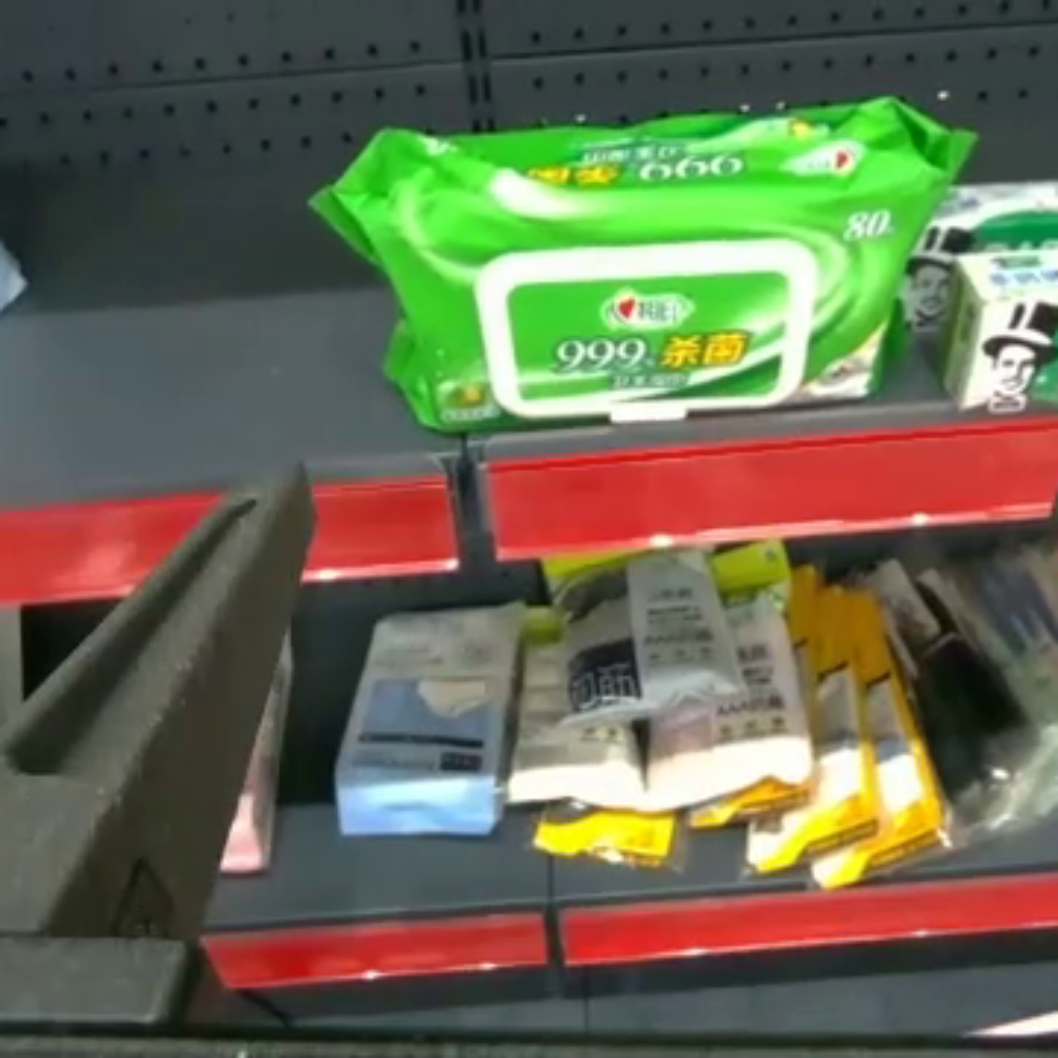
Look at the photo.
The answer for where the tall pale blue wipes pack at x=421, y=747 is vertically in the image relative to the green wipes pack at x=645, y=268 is down.
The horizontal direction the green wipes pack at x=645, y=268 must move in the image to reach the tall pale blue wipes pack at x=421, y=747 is left.
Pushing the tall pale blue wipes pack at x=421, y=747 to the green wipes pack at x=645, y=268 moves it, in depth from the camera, closer
